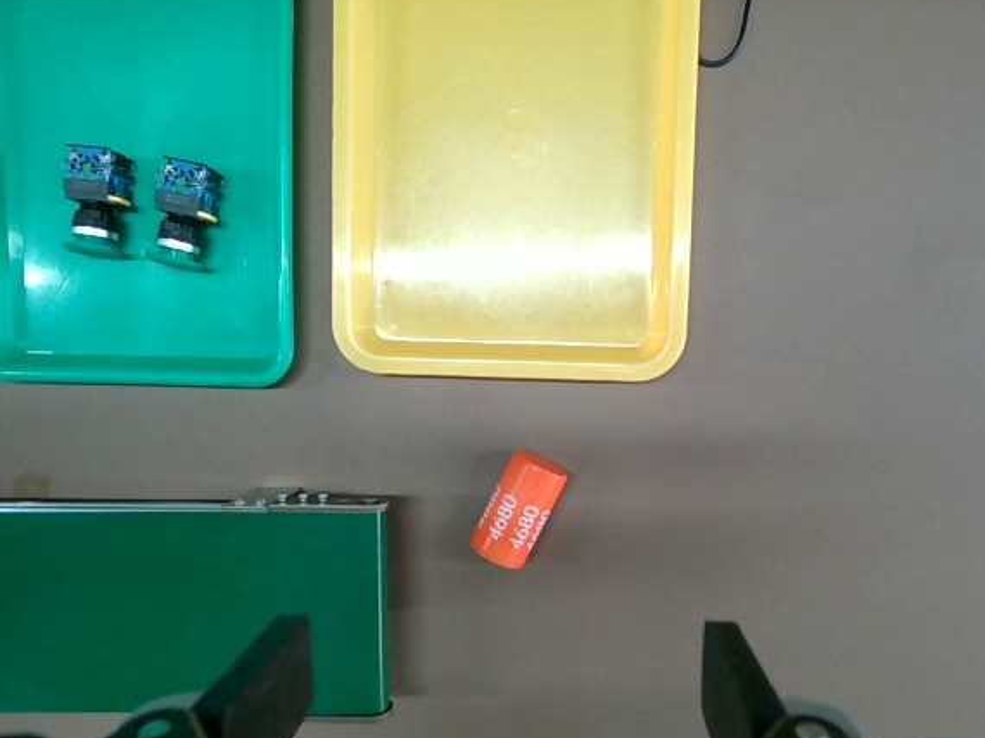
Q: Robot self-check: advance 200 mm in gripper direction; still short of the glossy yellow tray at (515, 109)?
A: Yes
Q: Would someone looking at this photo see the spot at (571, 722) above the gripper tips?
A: No.
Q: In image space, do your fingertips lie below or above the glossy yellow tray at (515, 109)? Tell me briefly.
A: The fingertips appear below the glossy yellow tray at (515, 109) in the picture.
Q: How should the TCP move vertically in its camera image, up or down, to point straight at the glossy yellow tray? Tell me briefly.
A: Should be up.
